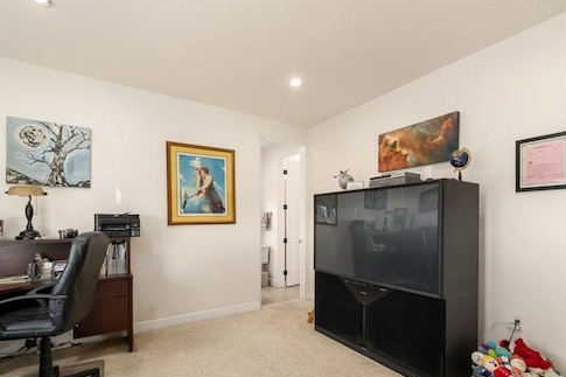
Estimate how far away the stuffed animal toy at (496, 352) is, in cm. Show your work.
Endpoints: (481, 345), (510, 357)
True size ≈ 21.9 cm
Apparent size = √((510 − 481)² + (357 − 345)²) = 31 px
Focal length ≈ 300 px
Distance from the camera = focal length × true size ÷ apparent size = 300 × 21.9 ÷ 31 = 211.9 cm
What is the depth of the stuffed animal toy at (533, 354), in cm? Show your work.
Endpoints: (515, 339), (552, 367)
True size ≈ 31.0 cm
Apparent size = √((552 − 515)² + (367 − 339)²) = 46 px
Distance from the camera = focal length × true size ÷ apparent size = 300 × 31.0 ÷ 46 = 202.2 cm
